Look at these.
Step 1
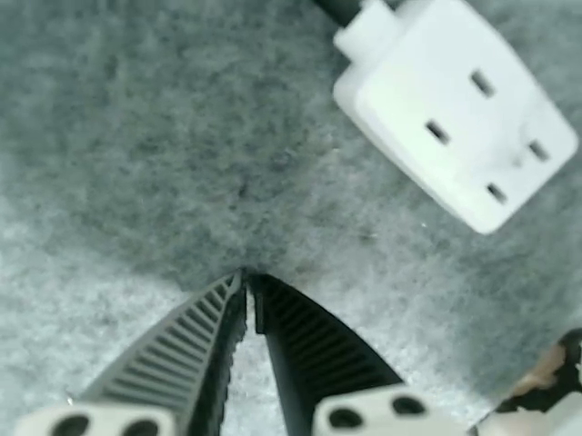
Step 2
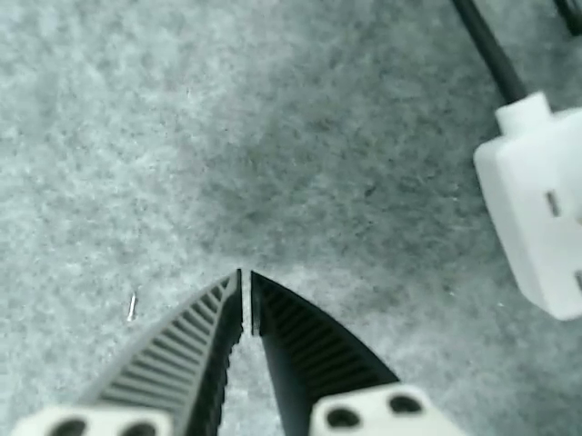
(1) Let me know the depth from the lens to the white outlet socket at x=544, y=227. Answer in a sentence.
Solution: The white outlet socket at x=544, y=227 sits 9.6 centimetres from the camera.
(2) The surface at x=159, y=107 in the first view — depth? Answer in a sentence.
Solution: The surface at x=159, y=107 in the first view lies at roughly 8.3 centimetres from the camera.
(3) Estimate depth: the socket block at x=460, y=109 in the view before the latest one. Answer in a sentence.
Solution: The z-distance from the camera to the socket block at x=460, y=109 in the view before the latest one is 7.7 centimetres.
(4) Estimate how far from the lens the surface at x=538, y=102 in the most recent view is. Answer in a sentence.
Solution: The distance between the lens and the surface at x=538, y=102 in the most recent view is 9.9 centimetres.
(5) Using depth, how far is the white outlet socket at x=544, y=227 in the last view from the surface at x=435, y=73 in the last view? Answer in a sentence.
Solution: The estimated distance from the surface at x=435, y=73 in the last view to the white outlet socket at x=544, y=227 in the last view is 4.6 centimetres.
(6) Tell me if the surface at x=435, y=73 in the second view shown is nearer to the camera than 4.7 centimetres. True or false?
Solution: false
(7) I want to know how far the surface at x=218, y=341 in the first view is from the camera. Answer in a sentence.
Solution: The surface at x=218, y=341 in the first view lies at roughly 9.0 centimetres from the camera.
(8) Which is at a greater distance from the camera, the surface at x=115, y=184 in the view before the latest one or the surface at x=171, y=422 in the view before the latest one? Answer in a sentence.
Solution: Between the surface at x=115, y=184 in the view before the latest one and the surface at x=171, y=422 in the view before the latest one, the object deeper in the scene is the surface at x=115, y=184 in the view before the latest one.
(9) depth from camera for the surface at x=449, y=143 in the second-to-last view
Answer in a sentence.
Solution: Seen from the camera, the surface at x=449, y=143 in the second-to-last view lies at a depth of 8.0 centimetres.
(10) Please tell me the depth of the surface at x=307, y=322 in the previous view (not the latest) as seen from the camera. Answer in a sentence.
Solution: The camera sees the surface at x=307, y=322 in the previous view (not the latest) at a depth of 9.7 centimetres.
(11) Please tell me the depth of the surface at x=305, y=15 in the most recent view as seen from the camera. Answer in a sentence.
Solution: In camera coordinates, the surface at x=305, y=15 in the most recent view has a depth of 10.6 centimetres.
